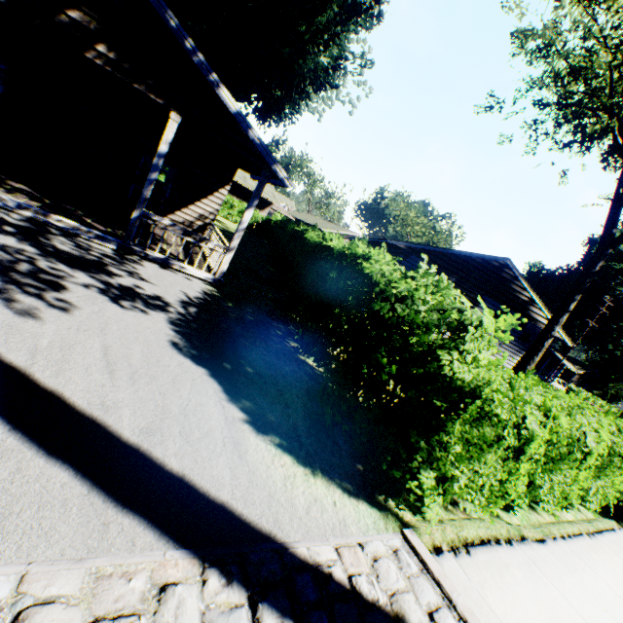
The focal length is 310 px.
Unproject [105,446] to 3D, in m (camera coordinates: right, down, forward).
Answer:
(-1.93, 1.27, 2.93)

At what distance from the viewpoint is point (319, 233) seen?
1176 cm

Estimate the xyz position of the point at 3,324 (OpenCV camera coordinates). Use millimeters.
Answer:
(-3632, 155, 3672)

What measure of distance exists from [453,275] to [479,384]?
49.9 feet

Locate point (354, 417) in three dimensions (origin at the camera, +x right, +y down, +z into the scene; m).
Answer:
(0.63, 1.54, 4.55)

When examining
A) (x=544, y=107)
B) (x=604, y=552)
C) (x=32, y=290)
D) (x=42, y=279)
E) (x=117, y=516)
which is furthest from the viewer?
(x=544, y=107)

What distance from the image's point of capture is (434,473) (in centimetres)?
385

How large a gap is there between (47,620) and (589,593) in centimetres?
656

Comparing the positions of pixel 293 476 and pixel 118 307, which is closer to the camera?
pixel 293 476

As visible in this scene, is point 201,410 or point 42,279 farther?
point 42,279

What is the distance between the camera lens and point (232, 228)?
1107 inches

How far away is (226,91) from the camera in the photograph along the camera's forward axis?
7078 mm

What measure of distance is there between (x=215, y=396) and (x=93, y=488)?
6.46ft

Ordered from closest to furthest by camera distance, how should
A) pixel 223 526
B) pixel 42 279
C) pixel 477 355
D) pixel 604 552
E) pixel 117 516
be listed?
pixel 117 516 → pixel 223 526 → pixel 477 355 → pixel 42 279 → pixel 604 552

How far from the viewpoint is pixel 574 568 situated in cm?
491

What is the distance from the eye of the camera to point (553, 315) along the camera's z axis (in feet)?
49.1

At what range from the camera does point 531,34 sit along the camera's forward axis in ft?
57.4

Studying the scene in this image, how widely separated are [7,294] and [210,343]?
2886 mm

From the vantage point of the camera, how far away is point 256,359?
621 centimetres

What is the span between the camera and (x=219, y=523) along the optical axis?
2803 mm

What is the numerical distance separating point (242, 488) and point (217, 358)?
2.60 metres

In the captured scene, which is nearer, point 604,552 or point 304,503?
point 304,503

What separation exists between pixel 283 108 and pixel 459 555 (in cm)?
2393
